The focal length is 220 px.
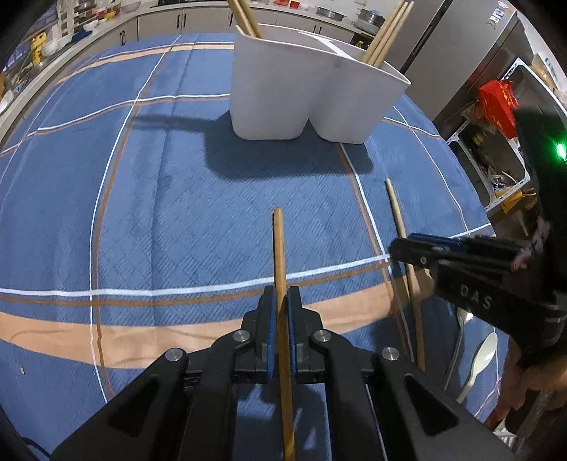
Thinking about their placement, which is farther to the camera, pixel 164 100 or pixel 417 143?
pixel 417 143

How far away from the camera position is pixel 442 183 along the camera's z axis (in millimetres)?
246

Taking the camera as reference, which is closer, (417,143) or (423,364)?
(423,364)

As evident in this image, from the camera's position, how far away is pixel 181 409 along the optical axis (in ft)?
0.148

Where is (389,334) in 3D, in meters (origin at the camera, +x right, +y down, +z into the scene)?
(0.080, 0.073, 0.136)

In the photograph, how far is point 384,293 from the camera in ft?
0.490

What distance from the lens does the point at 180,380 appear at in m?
0.052

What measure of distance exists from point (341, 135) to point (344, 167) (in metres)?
0.036

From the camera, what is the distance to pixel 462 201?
0.248m

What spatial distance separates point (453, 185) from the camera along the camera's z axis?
0.259 m

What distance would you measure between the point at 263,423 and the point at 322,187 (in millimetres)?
177

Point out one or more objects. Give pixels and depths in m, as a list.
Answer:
- white two-compartment plastic holder (312, 92): 0.138 m
- blue plaid tablecloth (149, 220): 0.126 m

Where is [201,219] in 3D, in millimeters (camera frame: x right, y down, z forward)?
(-53, -11, 136)

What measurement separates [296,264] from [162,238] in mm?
89

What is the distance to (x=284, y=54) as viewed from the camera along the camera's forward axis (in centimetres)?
10.2

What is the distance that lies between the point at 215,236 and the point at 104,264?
81 mm

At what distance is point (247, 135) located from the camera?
0.554 ft
